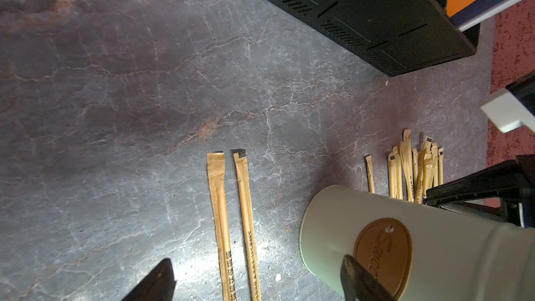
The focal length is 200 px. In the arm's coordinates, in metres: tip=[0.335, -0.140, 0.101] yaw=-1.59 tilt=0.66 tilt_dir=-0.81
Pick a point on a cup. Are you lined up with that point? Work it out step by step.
Cup: at (437, 254)
Going straight down, the gripper lands at: (207, 213)
Offset right in the image ~ 0.117 m
Offset up in the image ~ -0.011 m
Image right, in the arm's axes = (cos(yaw), sin(yaw)) = (cos(-1.59), sin(-1.59)) = (-0.019, -1.000)
Image up, in the arm's axes = (-sin(yaw), cos(yaw)) = (1.000, -0.019)
Move = offset right * image right + offset up * image up = 0.117 * (-0.019, -1.000) + (-0.011) * (1.000, -0.019) = (-0.013, -0.117) m
Goal = tip + move = (0.335, -0.140) + (-0.013, -0.117) = (0.322, -0.257) m
Distance to move = sqrt((-0.013)**2 + (-0.117)**2) = 0.118 m
Lined up (within 0.02 m)? 0.118 >= 0.02, so no
